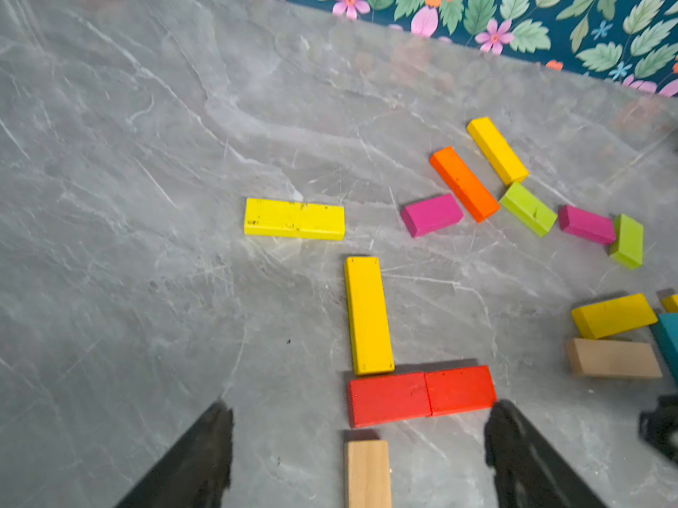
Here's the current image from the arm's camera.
- fingers to the blue block @ (674, 341) forward along the tool axis: 20.8 cm
- measured fingertip distance to the plain wood block @ (368, 475): 18.5 cm
- TCP lateral offset to the long yellow block @ (271, 217): 8.5 cm to the left
- left or right from the jaws to the blue block @ (674, 341): Right
- the long yellow block @ (271, 217) along-axis offset from the fingertips: 22.3 cm
